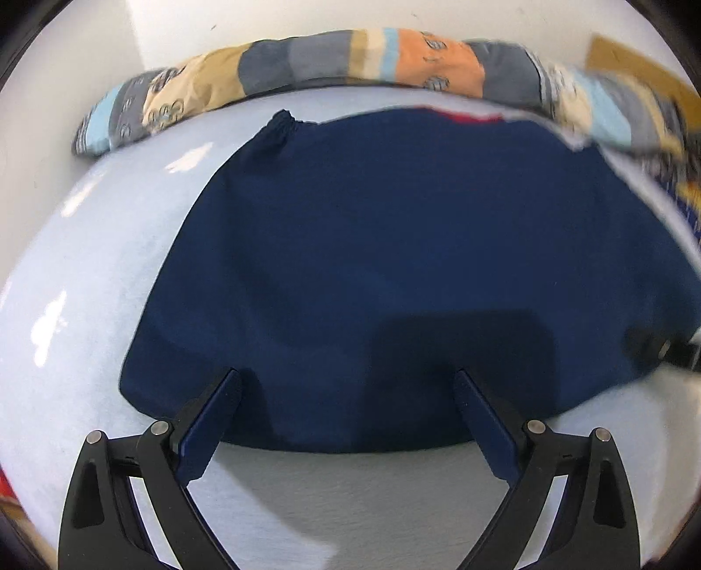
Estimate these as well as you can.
The point at 200,321 or the point at 292,244, which one's closer?
[A] the point at 200,321
[B] the point at 292,244
=> [A]
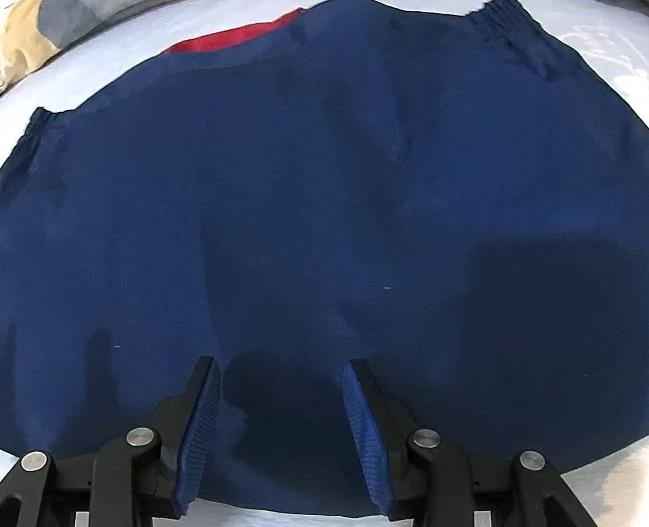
The point at 552,325 or the point at 446,190, which one's closer?
[A] the point at 446,190
[B] the point at 552,325
=> [B]
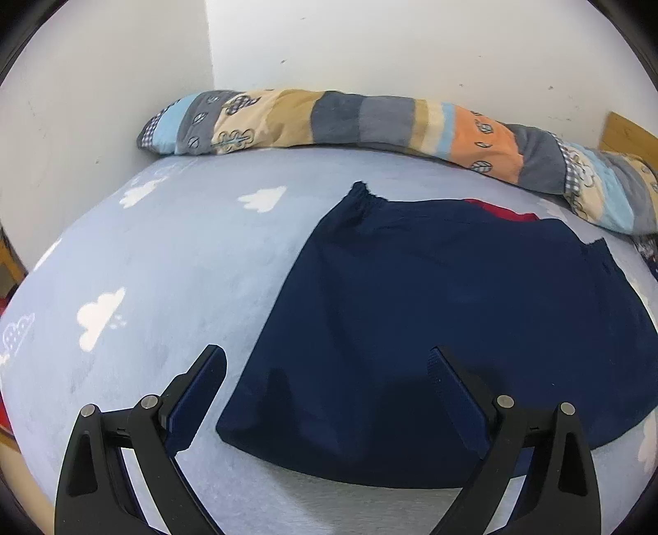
The point at 507,313 or the point at 115,250, which one's closer?
[A] the point at 115,250
[B] the point at 507,313
=> [B]
